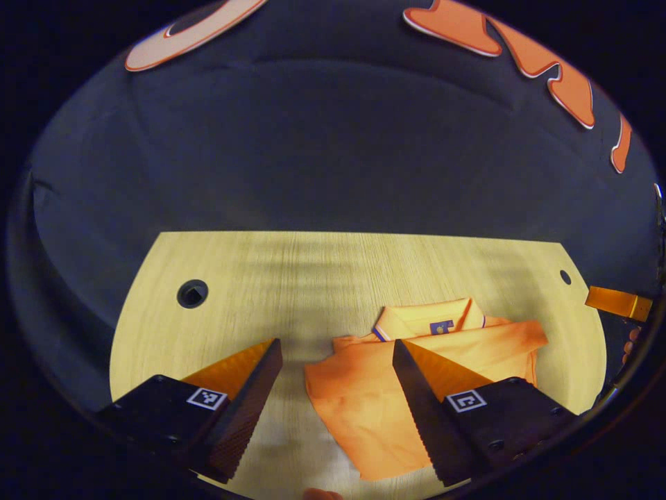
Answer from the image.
Of point (x=225, y=165) and the orange shirt located at (x=379, y=395), the one sitting further away is point (x=225, y=165).
Point (x=367, y=375) sits 22.6 centimetres from the camera.
Relative to the camera, the wooden counter located at (x=310, y=278) sits at a depth of 33.3 centimetres.
Point (x=212, y=203) sits 33.2 centimetres from the camera.
Between point (x=225, y=185) and point (x=451, y=113), the greater distance from the camera belongs to point (x=225, y=185).
The distance of the wooden counter located at (x=310, y=278) from point (x=158, y=291) is about 27.7 centimetres.
Of point (x=158, y=291) and point (x=168, y=221), the camera is farther from point (x=168, y=221).
